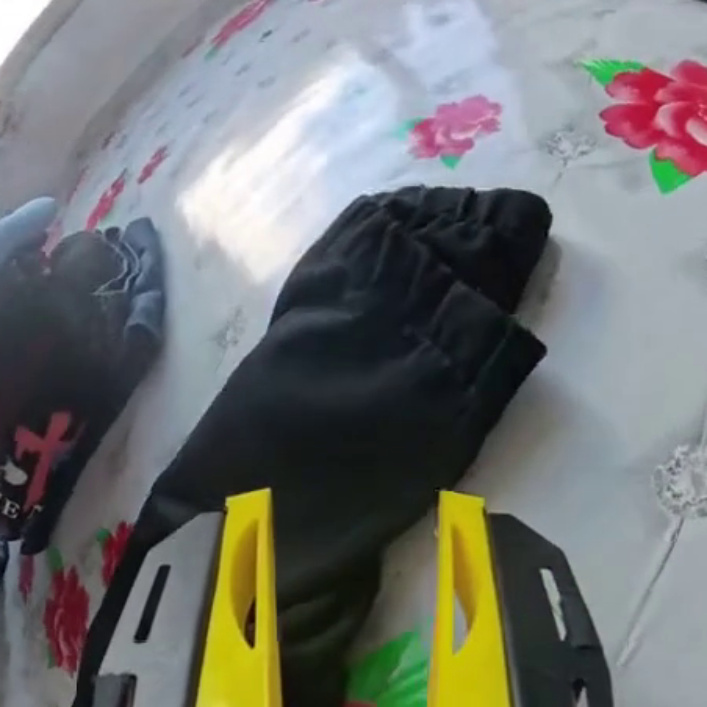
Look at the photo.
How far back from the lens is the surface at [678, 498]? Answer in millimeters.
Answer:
It's about 172 millimeters away.
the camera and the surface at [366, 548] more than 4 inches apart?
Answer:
yes
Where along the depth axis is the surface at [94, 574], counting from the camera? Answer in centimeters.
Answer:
About 39.9 centimeters from the camera.
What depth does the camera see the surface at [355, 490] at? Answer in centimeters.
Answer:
Roughly 23.0 centimeters.
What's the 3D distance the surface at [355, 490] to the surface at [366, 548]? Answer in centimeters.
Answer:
Just about 3.3 centimeters.
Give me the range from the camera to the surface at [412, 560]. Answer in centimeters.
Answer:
The camera is 22.6 centimeters from the surface at [412, 560].
